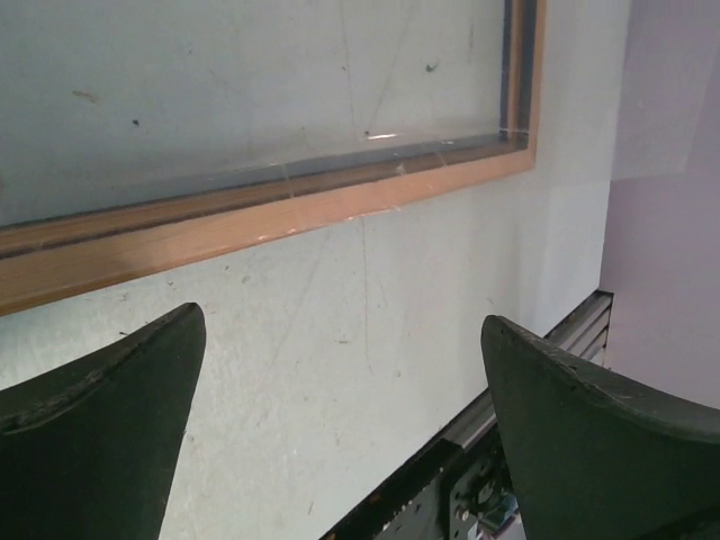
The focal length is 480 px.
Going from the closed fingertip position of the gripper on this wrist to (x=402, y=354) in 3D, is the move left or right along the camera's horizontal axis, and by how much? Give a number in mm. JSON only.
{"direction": "right", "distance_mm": 32}

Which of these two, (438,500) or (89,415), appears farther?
(438,500)

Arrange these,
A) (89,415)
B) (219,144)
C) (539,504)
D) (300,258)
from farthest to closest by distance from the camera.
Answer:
(300,258) → (219,144) → (539,504) → (89,415)

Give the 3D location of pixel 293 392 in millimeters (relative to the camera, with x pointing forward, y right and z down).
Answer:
(238, -33, 60)

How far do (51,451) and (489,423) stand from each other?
0.382m

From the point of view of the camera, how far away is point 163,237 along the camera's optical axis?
0.160 metres

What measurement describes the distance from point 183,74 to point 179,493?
6.54 inches

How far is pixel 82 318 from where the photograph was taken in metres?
0.157

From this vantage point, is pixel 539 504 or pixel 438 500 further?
pixel 438 500

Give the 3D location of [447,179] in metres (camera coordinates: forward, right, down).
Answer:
(0.283, 0.051, -0.053)

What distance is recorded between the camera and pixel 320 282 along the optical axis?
0.239 metres

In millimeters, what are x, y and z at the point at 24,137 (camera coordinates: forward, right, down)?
(137, -98, -38)

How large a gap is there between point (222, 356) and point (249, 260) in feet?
0.138

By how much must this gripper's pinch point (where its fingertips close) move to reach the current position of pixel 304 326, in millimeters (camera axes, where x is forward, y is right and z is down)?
(87, -22, 9)

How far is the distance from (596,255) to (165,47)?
1.782ft

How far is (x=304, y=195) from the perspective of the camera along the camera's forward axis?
200 millimetres

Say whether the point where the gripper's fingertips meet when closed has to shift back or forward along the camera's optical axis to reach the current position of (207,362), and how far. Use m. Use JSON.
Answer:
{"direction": "forward", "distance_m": 0.049}

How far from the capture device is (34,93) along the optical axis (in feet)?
0.448

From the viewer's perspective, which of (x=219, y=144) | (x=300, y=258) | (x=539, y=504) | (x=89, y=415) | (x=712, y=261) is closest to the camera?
(x=89, y=415)

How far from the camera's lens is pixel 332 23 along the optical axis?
0.216m

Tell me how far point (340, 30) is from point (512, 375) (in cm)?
17.3

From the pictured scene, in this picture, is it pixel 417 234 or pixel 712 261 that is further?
pixel 712 261

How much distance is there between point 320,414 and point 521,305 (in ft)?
0.807

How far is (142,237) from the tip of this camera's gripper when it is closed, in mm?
71

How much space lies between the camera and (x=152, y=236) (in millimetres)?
157

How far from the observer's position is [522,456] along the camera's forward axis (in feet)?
0.389

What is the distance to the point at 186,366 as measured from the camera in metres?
0.132
